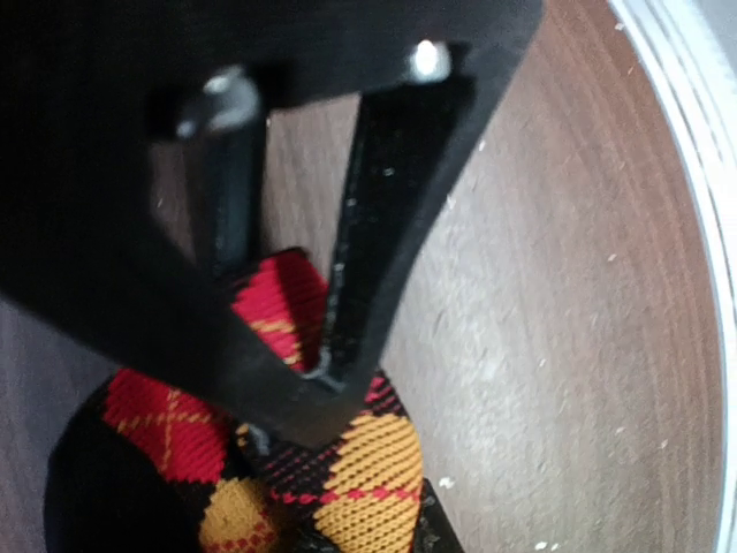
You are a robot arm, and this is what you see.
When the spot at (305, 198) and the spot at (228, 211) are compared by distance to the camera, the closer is the spot at (228, 211).
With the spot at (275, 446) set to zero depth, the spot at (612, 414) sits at 6 centimeters.
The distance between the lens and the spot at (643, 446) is 12 centimeters.
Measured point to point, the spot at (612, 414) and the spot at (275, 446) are 12 centimeters apart.
